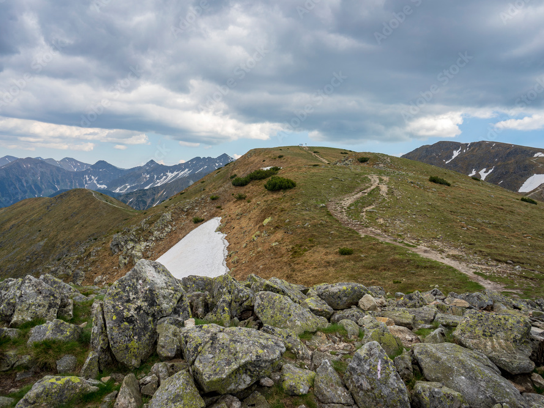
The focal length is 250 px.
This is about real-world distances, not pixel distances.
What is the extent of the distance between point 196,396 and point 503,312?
15290 mm

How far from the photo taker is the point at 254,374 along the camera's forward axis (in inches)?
290

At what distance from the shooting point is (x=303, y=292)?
17.8 metres

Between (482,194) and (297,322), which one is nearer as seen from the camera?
(297,322)

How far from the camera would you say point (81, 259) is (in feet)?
201

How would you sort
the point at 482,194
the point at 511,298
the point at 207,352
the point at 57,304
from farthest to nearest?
the point at 482,194 → the point at 511,298 → the point at 57,304 → the point at 207,352

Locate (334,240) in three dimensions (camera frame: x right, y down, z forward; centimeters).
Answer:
(745, 436, 2981)

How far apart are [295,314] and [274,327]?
1852 millimetres

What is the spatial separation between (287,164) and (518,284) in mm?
53108

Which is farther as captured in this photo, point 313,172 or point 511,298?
point 313,172

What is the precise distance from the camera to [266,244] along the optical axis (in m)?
32.4

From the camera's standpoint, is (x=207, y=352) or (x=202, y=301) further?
(x=202, y=301)

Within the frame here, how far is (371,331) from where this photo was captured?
33.8 feet

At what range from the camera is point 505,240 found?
92.4 feet

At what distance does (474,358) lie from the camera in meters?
8.38

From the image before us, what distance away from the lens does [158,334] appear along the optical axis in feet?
30.0

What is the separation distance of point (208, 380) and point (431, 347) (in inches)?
296

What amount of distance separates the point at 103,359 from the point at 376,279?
1985cm

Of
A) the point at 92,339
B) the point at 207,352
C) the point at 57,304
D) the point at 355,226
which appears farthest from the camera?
the point at 355,226

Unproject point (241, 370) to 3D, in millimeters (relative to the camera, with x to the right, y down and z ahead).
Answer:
(-896, 4854, 7200)

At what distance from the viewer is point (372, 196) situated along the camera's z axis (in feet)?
141

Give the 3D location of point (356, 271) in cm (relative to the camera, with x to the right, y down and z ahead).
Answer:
(780, 632, 2308)

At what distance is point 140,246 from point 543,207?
249ft
